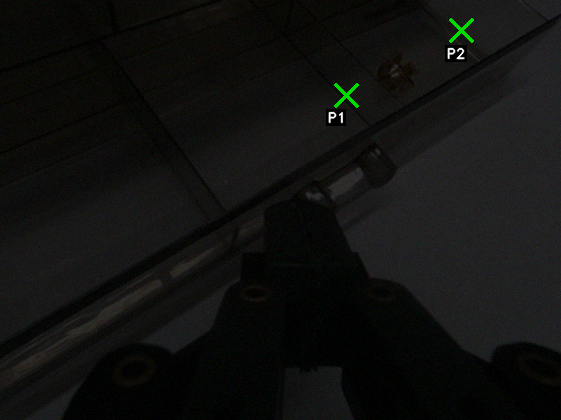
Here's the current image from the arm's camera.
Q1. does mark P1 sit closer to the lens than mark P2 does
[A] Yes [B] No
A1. [A]

